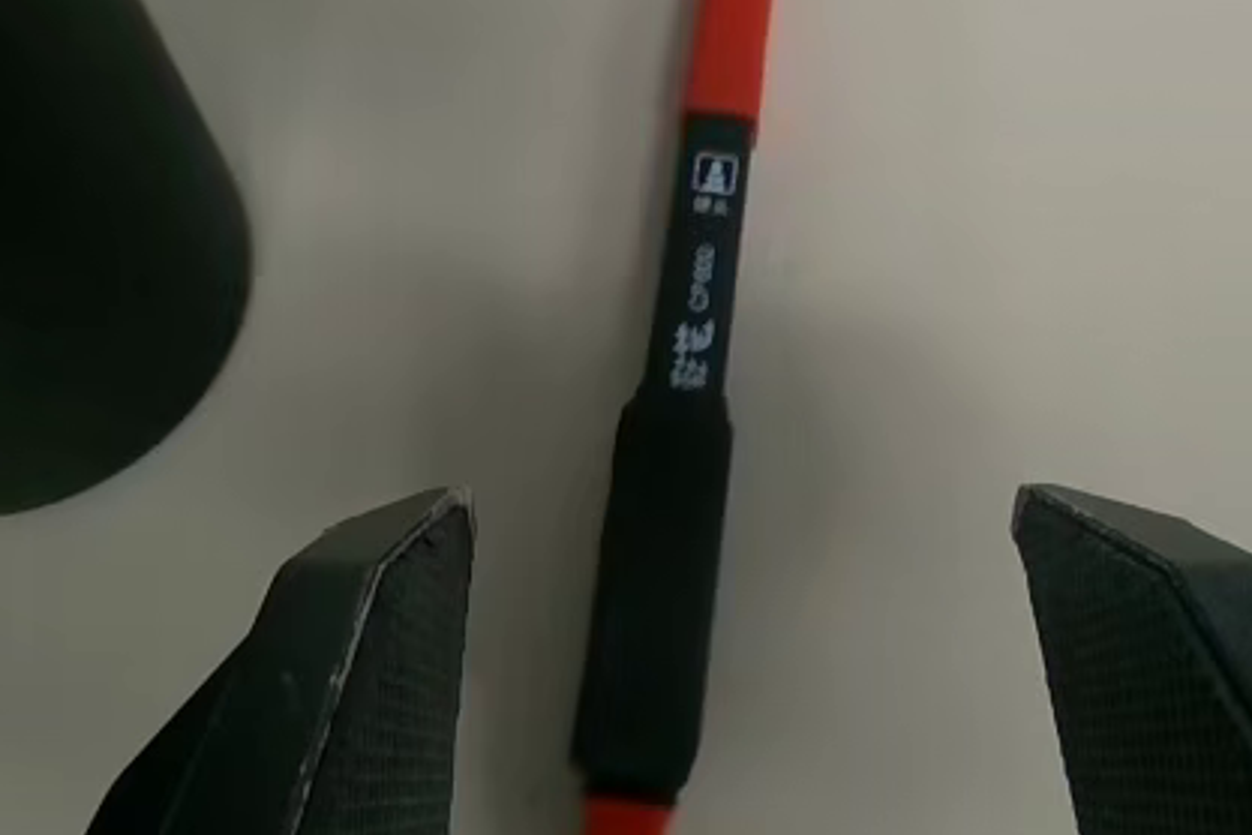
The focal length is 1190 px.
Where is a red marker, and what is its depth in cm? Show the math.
Pixel: (644, 692)
Opposite edges: (611, 496), (721, 510)
Size in the image = sqrt((721 - 611)^2 + (510 - 496)^2) = 111 px
Actual size ≈ 1.3 cm
Distance = focal length * actual size / size in the image = 1190 * 1.3 / 111 = 13.9 cm
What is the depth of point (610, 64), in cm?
16.1
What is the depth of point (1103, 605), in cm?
8.5
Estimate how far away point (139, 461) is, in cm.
14.4
